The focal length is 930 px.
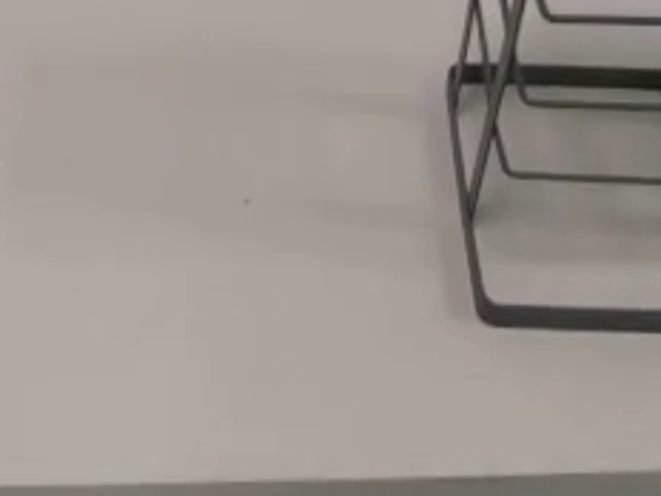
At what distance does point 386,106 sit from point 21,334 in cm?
18.4

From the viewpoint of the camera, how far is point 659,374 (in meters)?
0.309

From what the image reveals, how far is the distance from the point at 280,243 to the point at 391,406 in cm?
8.0

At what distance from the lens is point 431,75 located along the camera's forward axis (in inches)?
16.64

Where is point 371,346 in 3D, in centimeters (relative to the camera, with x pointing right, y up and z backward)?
(1.3, -3.2, -31.3)

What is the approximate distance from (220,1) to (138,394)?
241 mm

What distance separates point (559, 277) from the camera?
0.336 m

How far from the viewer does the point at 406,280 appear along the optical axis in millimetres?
334

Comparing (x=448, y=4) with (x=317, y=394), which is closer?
(x=317, y=394)

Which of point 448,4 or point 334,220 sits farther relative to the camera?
point 448,4

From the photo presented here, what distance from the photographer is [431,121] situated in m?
0.399

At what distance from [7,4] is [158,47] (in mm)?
90

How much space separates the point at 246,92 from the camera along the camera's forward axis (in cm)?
40.9

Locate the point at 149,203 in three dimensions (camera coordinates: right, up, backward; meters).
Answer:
(-0.071, 0.017, -0.357)

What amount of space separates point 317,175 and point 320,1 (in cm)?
13.4

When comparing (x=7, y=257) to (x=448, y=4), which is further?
(x=448, y=4)

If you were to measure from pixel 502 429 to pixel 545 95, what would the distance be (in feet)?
0.579

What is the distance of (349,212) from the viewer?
0.358 meters

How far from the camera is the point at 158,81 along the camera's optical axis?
1.353 feet

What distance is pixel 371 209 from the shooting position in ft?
1.175

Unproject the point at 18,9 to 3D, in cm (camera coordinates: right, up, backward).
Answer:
(-15.8, 12.0, -45.2)
